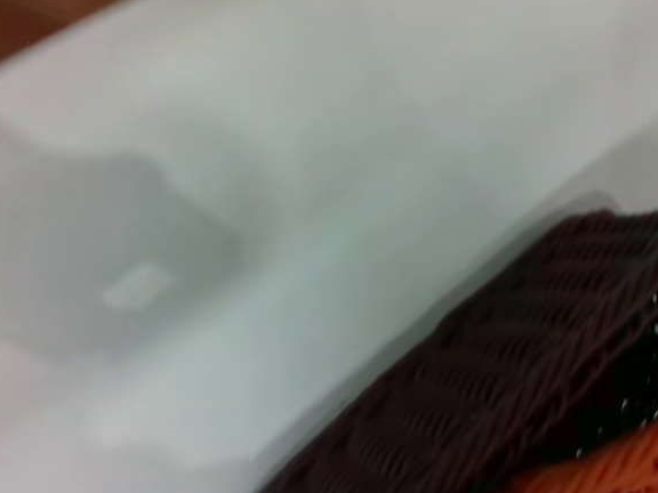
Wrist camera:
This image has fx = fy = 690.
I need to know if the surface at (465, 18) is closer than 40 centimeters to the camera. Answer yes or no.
Yes.
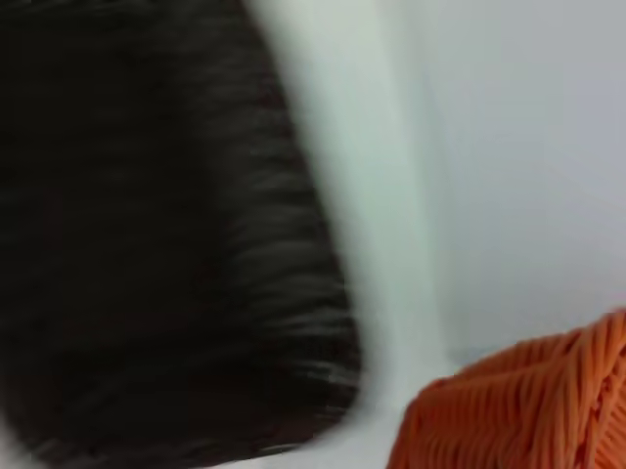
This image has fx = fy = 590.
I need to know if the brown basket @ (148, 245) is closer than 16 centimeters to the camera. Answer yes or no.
No.
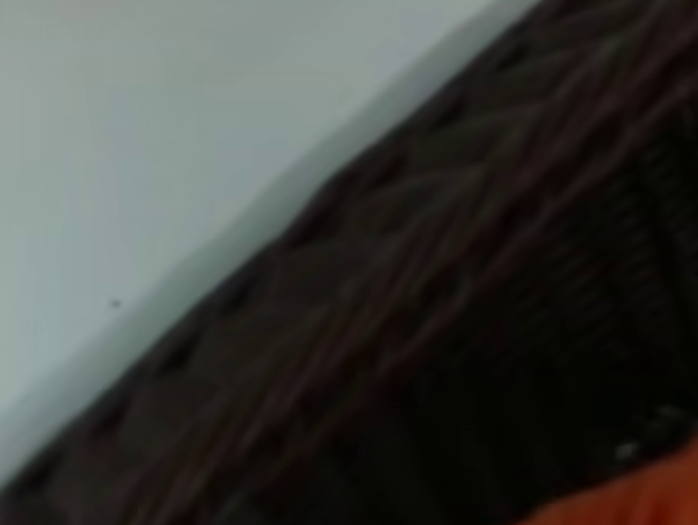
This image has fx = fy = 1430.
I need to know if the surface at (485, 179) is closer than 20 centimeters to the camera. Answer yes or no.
No.
